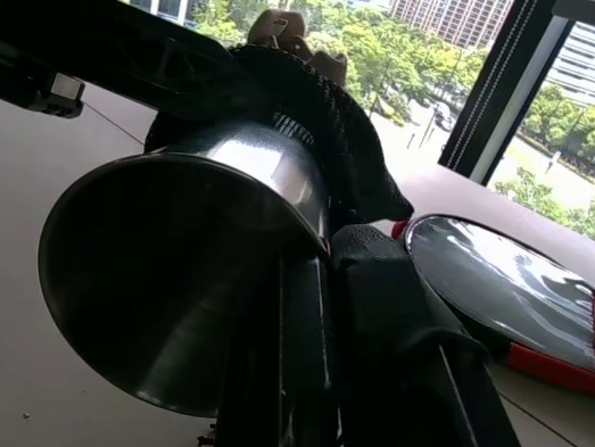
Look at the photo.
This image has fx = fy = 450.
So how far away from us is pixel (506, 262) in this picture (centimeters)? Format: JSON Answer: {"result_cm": 39.0}
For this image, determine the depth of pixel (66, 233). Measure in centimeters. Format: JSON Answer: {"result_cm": 8.3}
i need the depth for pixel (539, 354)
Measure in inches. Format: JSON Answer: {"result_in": 11.0}
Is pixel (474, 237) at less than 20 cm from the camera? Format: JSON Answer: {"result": false}
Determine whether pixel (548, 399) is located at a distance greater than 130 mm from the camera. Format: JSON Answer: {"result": true}
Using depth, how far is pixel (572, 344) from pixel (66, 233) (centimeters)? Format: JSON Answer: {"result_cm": 32.5}
